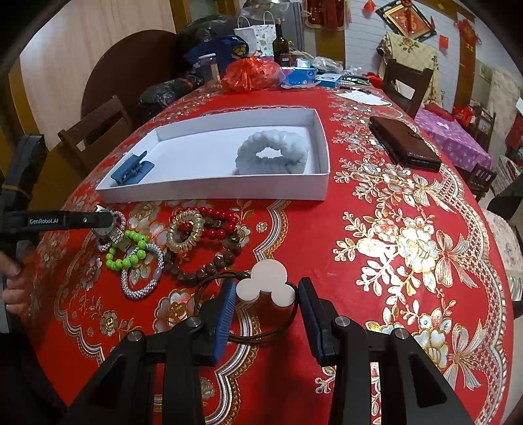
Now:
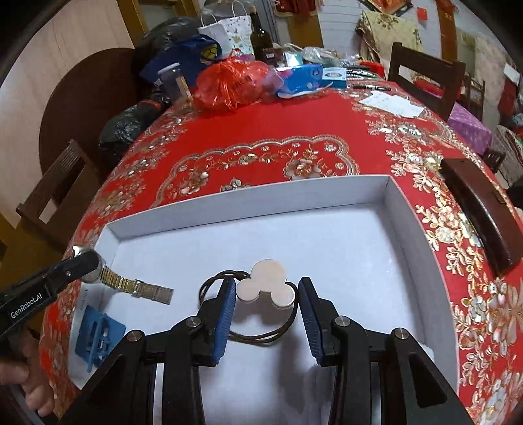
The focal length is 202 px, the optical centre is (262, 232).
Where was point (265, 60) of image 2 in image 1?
[280, 62]
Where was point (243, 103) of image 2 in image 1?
[255, 88]
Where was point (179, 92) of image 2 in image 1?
[211, 76]
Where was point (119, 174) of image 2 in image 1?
[158, 119]
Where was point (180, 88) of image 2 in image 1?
[213, 73]
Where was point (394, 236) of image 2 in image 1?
[312, 134]
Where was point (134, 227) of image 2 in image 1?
[174, 130]
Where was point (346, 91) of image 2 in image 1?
[332, 89]
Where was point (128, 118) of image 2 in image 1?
[166, 88]
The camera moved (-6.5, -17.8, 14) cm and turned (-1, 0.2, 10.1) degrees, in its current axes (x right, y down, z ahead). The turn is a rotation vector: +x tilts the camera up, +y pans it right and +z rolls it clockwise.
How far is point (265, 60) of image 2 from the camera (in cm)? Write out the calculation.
In image 1: (280, 62)
Lens distortion: too large to triangulate
Estimated depth: about 52.3 cm
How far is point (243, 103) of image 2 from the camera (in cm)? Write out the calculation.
In image 1: (255, 88)
Lens distortion: too large to triangulate
Estimated depth: about 41.2 cm
